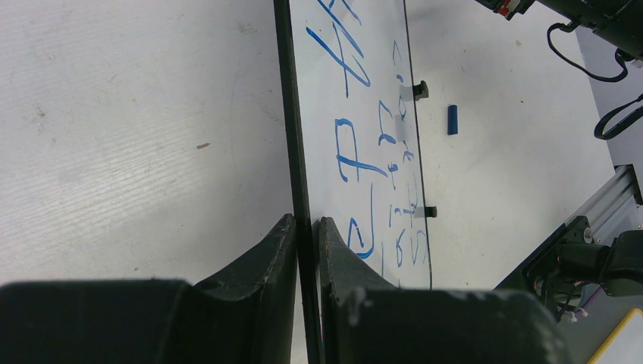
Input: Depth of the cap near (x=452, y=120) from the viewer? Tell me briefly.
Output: Somewhere near 0.451 metres.
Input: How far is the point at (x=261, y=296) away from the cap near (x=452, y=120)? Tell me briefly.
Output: ~0.447 metres
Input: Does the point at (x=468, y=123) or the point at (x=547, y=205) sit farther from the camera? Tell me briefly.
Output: The point at (x=547, y=205).
